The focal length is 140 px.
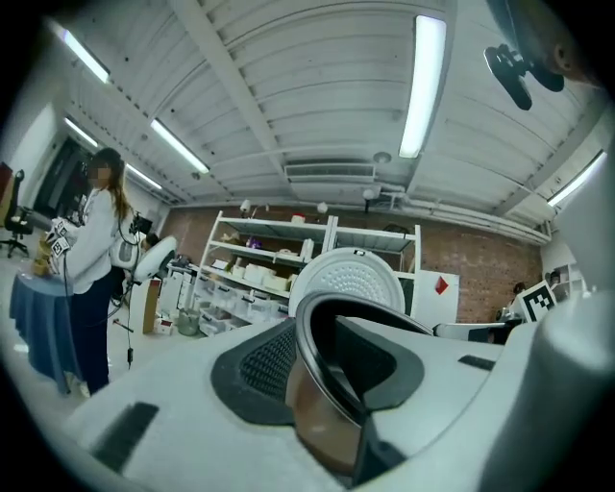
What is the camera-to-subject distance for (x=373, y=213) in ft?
7.30

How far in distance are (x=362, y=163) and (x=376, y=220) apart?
0.94 meters

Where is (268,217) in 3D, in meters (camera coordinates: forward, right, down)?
(2.703, -0.837, -0.544)

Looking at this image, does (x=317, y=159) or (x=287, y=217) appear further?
(x=287, y=217)

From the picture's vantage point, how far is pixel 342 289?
1.029ft

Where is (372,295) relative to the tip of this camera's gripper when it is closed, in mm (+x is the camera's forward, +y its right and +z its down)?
(203, 132, 62)

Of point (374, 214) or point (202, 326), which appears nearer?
point (202, 326)

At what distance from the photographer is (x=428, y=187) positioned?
1796 mm

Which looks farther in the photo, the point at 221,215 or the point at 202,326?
the point at 221,215

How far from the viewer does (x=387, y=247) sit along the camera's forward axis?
179.5 cm

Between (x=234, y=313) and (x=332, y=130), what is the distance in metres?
2.44

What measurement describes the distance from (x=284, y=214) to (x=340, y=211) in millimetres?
1018

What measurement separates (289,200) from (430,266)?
2542 millimetres

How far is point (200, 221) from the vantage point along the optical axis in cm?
332.2

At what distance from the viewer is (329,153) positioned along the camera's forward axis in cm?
176.5

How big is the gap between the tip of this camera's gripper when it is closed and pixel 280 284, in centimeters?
158.0

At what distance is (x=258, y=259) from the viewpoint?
2.39 metres

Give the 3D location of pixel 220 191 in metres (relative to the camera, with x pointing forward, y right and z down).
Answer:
(3.269, -2.369, -1.404)

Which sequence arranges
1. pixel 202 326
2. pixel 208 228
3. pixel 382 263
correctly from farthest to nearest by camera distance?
pixel 208 228 → pixel 202 326 → pixel 382 263

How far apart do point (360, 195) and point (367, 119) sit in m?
1.01

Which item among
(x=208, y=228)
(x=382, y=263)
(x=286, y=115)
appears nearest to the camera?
(x=382, y=263)

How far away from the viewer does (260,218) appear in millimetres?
2733

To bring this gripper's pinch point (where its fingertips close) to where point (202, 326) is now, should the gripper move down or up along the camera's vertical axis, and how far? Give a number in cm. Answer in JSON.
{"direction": "down", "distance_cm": 102.6}

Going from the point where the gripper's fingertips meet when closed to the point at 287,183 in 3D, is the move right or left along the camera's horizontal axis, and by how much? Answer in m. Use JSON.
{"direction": "left", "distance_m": 0.394}

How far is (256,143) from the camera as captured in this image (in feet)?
5.79

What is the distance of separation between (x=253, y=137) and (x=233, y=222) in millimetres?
1294

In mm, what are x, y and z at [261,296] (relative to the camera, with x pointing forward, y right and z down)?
(1659, -610, 619)
